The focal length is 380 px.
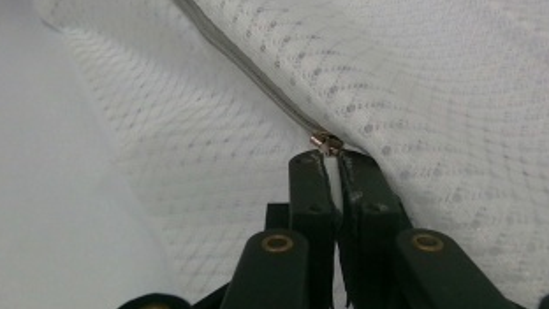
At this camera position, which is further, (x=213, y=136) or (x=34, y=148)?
(x=34, y=148)

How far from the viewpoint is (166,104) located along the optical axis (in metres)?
0.169

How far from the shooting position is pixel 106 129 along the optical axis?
0.181 metres

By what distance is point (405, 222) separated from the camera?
0.079m

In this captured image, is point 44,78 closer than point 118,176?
No

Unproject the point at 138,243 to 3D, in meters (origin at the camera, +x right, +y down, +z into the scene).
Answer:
(-0.053, 0.035, 0.153)

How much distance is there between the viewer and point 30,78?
0.216 meters

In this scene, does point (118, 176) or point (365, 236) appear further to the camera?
point (118, 176)

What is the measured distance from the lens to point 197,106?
160 millimetres

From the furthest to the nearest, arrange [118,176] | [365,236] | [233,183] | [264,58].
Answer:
[118,176], [233,183], [264,58], [365,236]

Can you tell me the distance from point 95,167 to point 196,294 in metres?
0.089

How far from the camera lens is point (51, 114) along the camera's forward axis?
19.9cm

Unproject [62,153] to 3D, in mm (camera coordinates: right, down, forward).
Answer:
(-99, 0, 187)

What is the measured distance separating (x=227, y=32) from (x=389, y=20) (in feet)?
0.253

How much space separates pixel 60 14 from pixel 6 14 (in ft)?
0.188

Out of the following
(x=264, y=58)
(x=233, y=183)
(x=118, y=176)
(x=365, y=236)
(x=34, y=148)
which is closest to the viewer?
(x=365, y=236)

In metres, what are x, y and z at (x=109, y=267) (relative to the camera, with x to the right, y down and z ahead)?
(-0.065, 0.045, 0.155)

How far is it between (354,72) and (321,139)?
0.020 metres

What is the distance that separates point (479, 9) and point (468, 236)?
10.8 centimetres

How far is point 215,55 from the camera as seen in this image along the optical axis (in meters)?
0.154

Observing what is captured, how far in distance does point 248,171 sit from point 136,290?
0.061m

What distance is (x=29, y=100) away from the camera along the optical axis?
0.210 metres

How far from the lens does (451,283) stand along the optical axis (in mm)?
58
